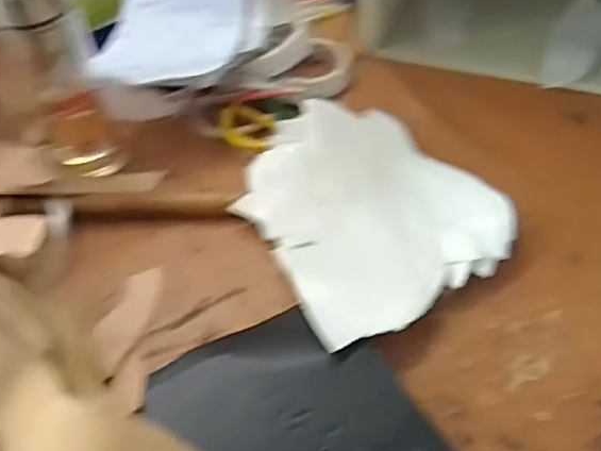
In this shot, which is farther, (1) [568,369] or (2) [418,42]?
(2) [418,42]

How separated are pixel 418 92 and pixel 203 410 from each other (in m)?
0.423

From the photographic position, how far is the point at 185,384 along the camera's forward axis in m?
0.437

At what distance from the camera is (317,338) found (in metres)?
0.453

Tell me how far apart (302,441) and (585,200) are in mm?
348

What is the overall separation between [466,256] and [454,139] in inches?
6.86

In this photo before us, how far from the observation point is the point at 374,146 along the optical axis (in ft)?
1.884

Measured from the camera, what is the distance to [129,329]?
1.625ft

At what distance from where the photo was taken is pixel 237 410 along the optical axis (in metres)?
0.424

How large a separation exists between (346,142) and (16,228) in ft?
0.939

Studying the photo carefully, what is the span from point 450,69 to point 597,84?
168 millimetres

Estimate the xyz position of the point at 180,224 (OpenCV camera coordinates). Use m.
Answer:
(-0.105, -0.001, 0.552)

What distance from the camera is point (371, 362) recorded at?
0.434 m

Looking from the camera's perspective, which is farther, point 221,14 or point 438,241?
point 221,14

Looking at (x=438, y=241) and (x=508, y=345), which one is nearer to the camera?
(x=508, y=345)

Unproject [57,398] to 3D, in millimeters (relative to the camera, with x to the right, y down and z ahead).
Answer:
(-152, 109, 406)

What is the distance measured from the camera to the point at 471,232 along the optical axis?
50.3cm

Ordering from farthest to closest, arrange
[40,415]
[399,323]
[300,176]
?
[300,176] → [399,323] → [40,415]

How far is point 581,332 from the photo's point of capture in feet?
1.486

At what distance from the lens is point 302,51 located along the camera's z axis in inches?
26.17

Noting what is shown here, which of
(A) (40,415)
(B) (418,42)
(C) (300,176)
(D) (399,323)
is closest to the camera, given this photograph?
(A) (40,415)

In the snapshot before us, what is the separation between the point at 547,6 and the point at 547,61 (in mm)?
120

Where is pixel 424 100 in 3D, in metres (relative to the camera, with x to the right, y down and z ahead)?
(0.139, -0.140, 0.664)
